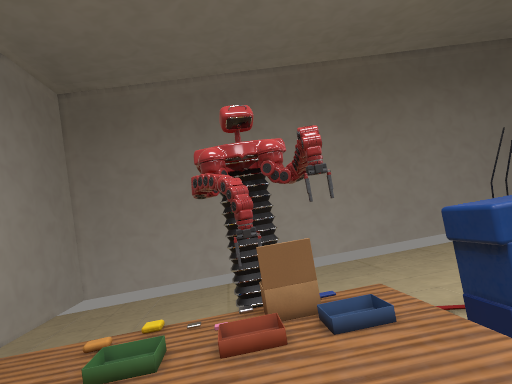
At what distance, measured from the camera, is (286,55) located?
23.129 ft

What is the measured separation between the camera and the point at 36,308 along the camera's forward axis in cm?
515.7

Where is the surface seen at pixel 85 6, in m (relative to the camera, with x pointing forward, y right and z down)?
(4.582, -2.377, -2.586)

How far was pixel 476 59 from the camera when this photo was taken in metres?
7.992

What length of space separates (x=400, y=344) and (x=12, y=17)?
597.6 cm

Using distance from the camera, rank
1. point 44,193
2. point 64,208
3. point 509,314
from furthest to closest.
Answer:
1. point 64,208
2. point 44,193
3. point 509,314

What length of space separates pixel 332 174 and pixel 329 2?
3.432 meters

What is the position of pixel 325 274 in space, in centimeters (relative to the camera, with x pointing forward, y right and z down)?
(537.1, 113.6, 134.8)

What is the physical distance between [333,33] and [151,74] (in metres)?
3.791

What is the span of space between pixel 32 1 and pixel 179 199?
13.316 feet

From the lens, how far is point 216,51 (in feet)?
20.974

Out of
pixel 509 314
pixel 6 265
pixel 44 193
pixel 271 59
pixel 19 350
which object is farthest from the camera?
pixel 271 59

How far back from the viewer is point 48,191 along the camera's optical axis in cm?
607.2

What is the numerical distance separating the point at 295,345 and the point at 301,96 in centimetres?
714.6

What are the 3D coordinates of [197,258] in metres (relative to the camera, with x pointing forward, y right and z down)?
(7.028, -1.251, 1.422)

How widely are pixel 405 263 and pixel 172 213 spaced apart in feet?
15.108

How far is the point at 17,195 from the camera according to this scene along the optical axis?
5.139 meters

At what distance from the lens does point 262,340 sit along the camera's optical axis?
0.956 meters

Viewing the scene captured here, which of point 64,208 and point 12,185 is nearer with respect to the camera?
point 12,185

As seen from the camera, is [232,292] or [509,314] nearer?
[509,314]

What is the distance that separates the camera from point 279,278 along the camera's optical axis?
1.184 m

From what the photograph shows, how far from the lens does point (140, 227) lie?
6979 mm

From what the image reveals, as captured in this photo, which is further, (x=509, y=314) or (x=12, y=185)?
(x=12, y=185)
